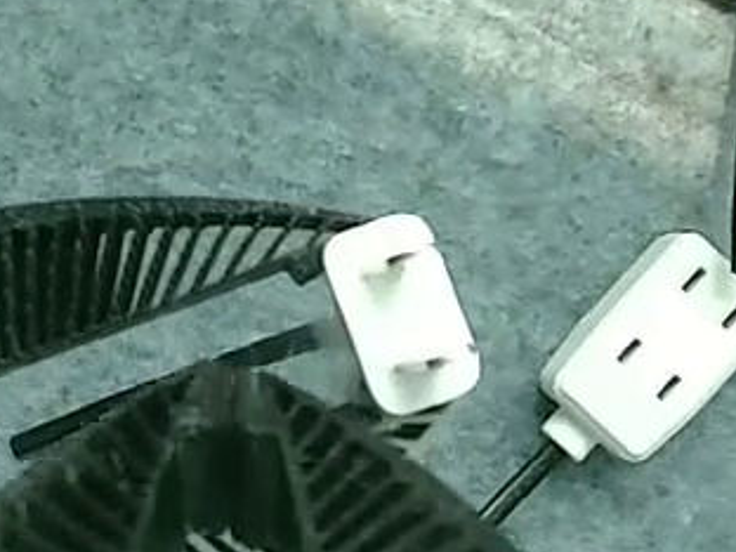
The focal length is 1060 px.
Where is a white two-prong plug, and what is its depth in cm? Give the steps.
Position in the image: (402, 314)
Edge pixels: (368, 222), (434, 406)
Apparent size = √((434 − 368)² + (406 − 222)²) = 195 px
Actual size ≈ 2.6 cm
Distance = focal length × actual size / apparent size = 1060 × 2.6 / 195 = 14.1 cm
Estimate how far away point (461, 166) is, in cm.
25.7
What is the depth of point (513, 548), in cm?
9.4
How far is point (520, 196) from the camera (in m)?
0.258
